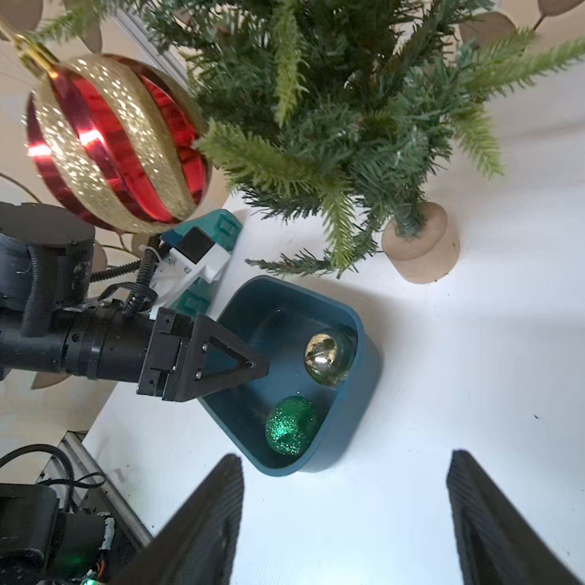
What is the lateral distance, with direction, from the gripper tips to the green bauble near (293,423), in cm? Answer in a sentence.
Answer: The left-right offset of the green bauble near (293,423) with respect to the end effector is 4 centimetres left.
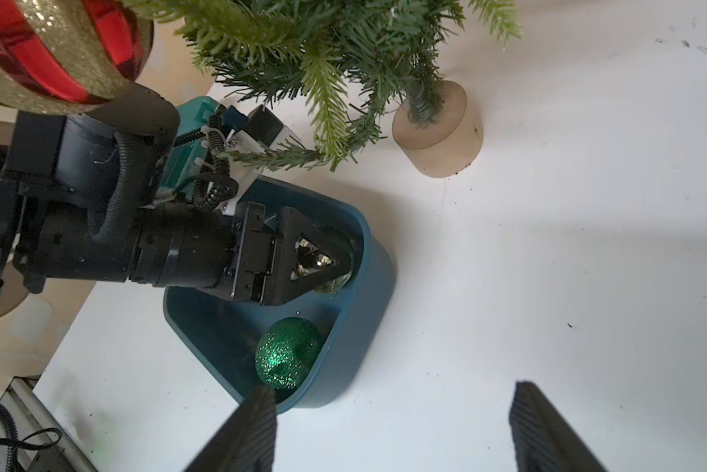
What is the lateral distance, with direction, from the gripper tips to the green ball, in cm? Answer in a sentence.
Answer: The left-right offset of the green ball with respect to the end effector is 8 centimetres left.
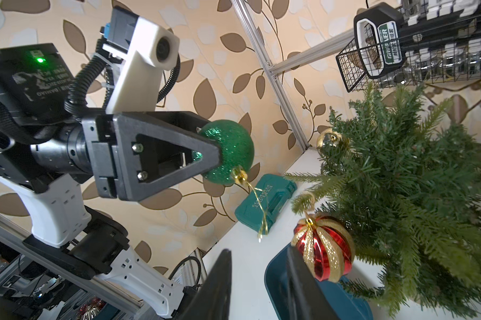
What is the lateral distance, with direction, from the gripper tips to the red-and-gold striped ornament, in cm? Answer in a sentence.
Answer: The left-right offset of the red-and-gold striped ornament with respect to the end effector is 8 centimetres right.
